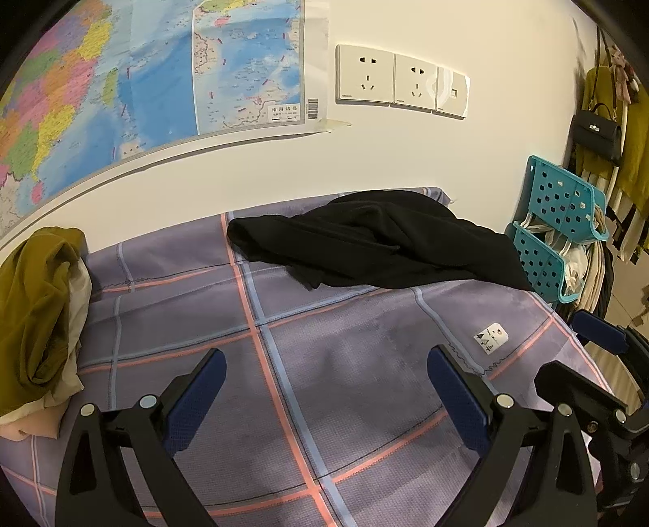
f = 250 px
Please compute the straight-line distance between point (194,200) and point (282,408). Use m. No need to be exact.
It's about 0.27 m.

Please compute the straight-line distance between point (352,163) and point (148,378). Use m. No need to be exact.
It's about 0.37 m.

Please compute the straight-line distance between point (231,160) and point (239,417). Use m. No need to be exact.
It's about 0.28 m.

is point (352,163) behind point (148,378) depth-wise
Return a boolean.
true

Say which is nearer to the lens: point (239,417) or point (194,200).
Point (239,417) is the nearer one.

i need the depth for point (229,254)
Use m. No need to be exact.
Roughly 0.32 m from the viewpoint.

